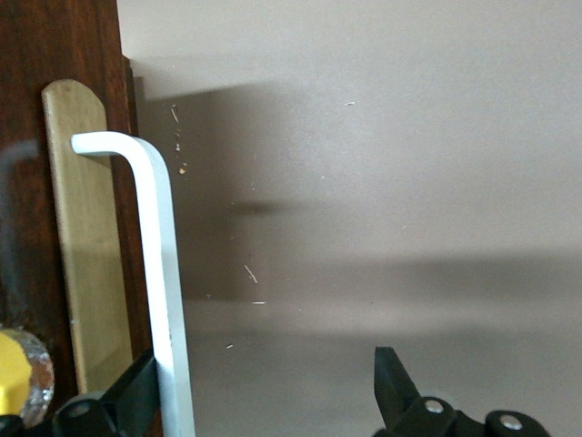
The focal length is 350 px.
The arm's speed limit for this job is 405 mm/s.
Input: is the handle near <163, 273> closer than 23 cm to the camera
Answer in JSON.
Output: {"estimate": true}
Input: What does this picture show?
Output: A robot gripper's black fingers are near a pale, bent bar beside dark wood and a light wooden strip, with a yellow round item at the edge and a scuffed pale surface behind.
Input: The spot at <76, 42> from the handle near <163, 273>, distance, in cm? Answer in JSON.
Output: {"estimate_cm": 10.9}
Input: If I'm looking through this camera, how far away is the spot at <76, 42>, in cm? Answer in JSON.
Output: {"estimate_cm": 15.1}
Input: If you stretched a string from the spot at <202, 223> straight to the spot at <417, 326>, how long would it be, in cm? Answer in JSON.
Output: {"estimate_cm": 18.3}
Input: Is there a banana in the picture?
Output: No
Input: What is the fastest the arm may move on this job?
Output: 405 mm/s
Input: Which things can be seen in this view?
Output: Pale bent bar, dark wood, light wooden strip, yellow round item, black gripper fingers
